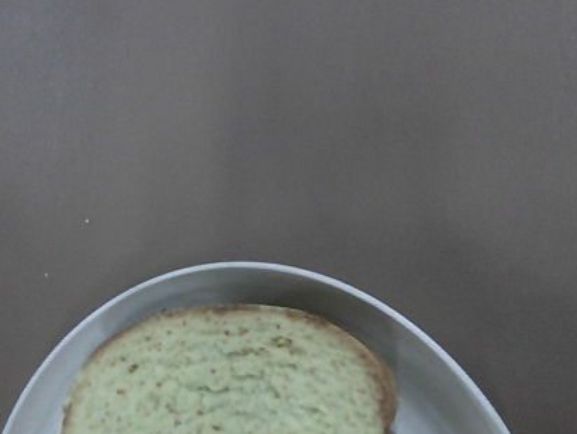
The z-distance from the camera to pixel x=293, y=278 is 21.8 cm.
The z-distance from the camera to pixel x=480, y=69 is 23.6 cm.
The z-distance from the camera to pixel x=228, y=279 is 22.9 cm.
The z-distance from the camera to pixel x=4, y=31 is 33.2 cm.
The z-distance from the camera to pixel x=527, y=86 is 22.9 cm.
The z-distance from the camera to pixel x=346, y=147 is 24.8 cm.
